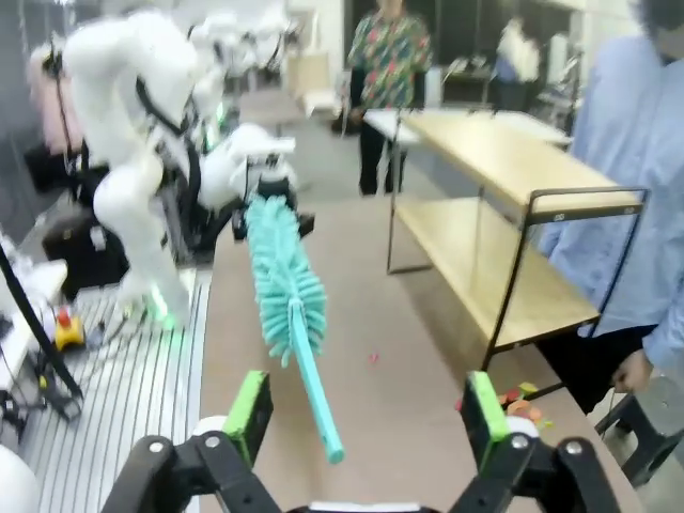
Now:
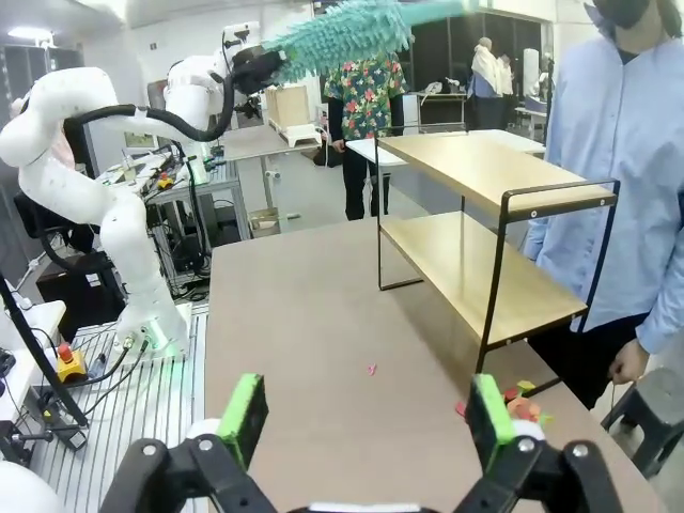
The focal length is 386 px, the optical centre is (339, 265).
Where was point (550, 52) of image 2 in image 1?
[580, 42]
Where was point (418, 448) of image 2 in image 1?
[414, 445]
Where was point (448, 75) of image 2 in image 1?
[473, 53]
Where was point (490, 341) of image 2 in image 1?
[498, 343]
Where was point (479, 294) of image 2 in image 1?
[491, 291]
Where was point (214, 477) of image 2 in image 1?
on the gripper
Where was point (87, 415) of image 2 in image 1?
[82, 385]
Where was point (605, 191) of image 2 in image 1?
[632, 199]
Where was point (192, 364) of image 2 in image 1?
[192, 338]
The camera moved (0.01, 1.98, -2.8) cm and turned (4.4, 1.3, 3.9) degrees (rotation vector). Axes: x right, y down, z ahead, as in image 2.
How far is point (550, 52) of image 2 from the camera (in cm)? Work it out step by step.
Same point in image 1: (580, 42)
Lens distortion: too large to triangulate
Estimated depth ≈ 537.8 cm
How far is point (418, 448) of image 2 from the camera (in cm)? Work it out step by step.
Same point in image 1: (414, 445)
Lens distortion: too large to triangulate
Estimated depth ≈ 51.2 cm
